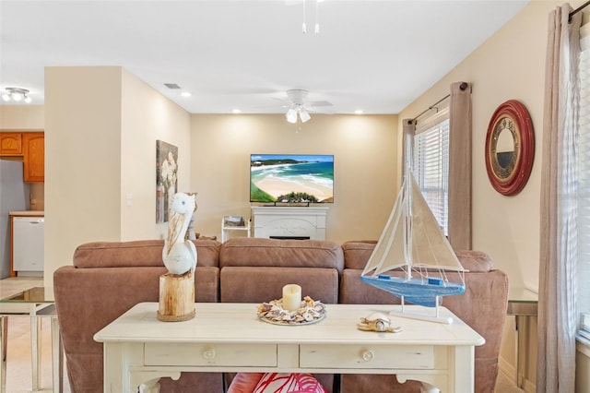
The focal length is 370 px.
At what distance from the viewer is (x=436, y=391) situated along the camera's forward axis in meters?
1.47

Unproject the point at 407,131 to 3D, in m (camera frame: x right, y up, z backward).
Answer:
(1.61, 0.93, -5.26)

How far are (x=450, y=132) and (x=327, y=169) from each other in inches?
107

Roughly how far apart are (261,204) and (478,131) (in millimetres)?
3727

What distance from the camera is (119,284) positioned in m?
1.80

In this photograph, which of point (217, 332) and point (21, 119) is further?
point (21, 119)

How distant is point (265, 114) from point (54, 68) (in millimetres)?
3119

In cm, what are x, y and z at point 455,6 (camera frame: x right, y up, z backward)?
(112, 131, -254)

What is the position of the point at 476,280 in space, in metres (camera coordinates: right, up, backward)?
(0.87, -0.41, -1.77)

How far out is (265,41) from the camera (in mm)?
3156

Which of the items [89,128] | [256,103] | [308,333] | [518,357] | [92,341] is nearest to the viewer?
[308,333]

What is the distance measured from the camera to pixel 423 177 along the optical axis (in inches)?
199

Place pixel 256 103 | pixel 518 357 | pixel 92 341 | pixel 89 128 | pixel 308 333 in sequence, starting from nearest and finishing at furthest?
pixel 308 333, pixel 92 341, pixel 518 357, pixel 89 128, pixel 256 103

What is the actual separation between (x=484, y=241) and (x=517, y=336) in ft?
3.32

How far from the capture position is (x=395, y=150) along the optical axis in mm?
6168

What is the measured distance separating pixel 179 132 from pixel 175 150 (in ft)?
1.26

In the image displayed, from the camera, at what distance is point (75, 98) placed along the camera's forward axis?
3.76 meters

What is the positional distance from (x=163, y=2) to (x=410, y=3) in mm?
1692

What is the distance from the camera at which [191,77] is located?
4156 mm

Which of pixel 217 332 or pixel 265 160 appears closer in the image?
pixel 217 332

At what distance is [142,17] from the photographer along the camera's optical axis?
8.96 ft

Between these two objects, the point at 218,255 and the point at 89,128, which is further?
the point at 89,128

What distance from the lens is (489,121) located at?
9.85 ft
